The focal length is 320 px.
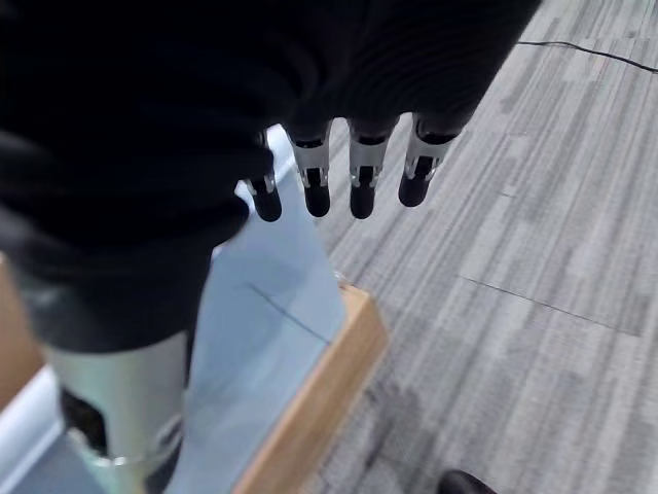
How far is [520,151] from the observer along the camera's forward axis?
806 mm

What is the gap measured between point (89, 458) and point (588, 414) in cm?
64.9

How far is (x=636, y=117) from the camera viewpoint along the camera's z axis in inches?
29.34

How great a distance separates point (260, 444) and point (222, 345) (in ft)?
0.73

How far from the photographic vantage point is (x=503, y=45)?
6.7 centimetres

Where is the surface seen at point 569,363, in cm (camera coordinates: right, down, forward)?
(42.4, 16.6, 53.7)

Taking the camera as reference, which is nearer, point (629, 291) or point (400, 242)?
point (629, 291)

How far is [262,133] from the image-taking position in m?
0.07

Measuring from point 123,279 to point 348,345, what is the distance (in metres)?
0.46

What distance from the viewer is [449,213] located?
775 mm

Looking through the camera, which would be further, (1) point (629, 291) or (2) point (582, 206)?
(2) point (582, 206)

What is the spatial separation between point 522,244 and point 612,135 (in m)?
0.37

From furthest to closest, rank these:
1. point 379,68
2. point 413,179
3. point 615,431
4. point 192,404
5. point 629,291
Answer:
point 629,291 → point 615,431 → point 192,404 → point 413,179 → point 379,68

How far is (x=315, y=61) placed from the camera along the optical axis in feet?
0.20

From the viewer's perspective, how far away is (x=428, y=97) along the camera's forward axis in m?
0.08

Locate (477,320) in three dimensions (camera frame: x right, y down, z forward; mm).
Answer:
(315, 109, 621)

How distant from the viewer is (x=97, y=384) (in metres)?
0.09

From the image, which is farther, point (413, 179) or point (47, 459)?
point (47, 459)

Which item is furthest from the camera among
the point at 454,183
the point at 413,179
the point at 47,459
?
the point at 454,183

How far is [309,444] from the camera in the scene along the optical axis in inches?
20.81

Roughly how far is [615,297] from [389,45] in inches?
28.58

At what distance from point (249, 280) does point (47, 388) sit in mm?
153

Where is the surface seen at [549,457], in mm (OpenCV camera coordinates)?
(353, 290, 481)
